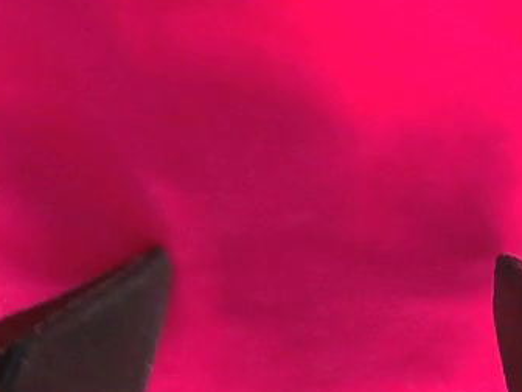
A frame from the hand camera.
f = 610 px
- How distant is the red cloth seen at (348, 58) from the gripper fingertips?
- 5.0 centimeters
